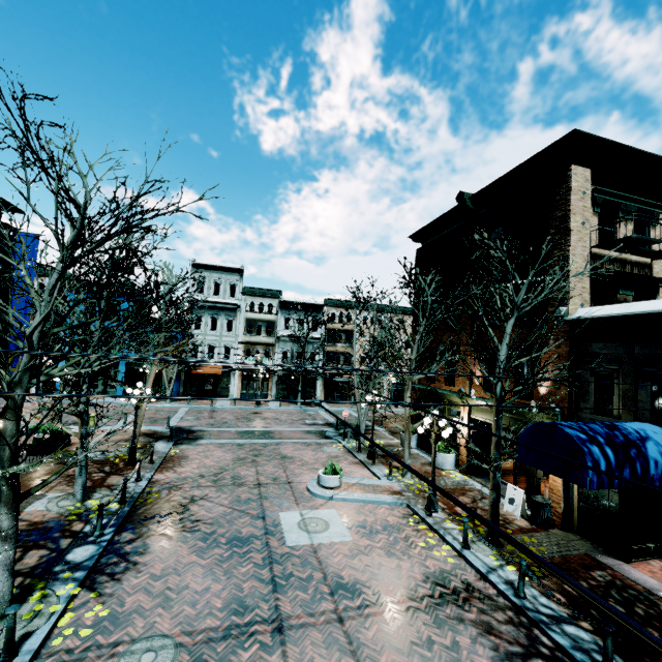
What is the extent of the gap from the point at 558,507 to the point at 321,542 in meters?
8.43

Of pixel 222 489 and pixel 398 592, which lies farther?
pixel 222 489

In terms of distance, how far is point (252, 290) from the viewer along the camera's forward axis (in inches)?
1433

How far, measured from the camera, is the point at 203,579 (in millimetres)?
8133

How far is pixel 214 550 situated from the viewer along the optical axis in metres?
9.30

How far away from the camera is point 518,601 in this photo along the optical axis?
788 cm

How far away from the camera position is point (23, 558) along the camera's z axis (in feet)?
27.3

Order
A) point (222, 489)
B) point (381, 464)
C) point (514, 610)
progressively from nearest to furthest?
point (514, 610) < point (222, 489) < point (381, 464)

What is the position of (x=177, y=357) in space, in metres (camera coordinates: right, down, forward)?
(-8.04, 1.38, 17.33)

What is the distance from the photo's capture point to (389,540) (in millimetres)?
10414

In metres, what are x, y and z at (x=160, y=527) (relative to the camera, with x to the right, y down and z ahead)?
(-5.31, 6.11, 10.32)

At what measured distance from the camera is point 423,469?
55.8ft

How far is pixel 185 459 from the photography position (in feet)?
53.9

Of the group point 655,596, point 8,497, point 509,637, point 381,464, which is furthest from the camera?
point 381,464

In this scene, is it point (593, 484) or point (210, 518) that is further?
point (210, 518)

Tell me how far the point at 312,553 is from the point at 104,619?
4.93 metres

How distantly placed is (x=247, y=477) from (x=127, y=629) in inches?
321

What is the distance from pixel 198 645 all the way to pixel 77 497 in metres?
7.77

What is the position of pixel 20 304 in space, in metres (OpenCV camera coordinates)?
(-10.34, -0.88, 11.01)

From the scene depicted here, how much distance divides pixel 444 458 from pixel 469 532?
19.5 feet

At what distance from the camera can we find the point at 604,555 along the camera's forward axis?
10.1 metres

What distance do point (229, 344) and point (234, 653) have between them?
30856mm

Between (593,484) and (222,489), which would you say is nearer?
(593,484)
